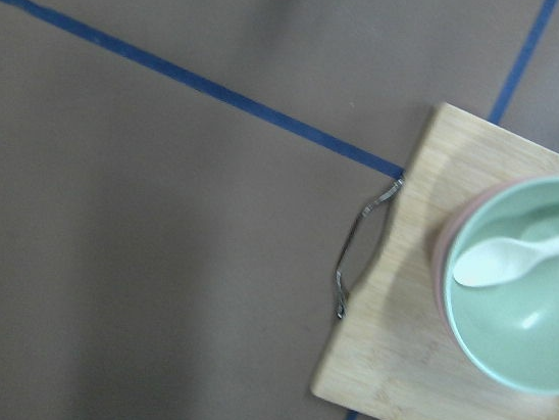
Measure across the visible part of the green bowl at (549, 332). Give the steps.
Actual span ≈ 13.1 cm
Edges: (538, 178), (538, 392)
Span in the image = 392 − 178 = 214 px
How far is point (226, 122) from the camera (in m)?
0.338
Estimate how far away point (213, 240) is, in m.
0.343
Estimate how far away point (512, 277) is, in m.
0.320
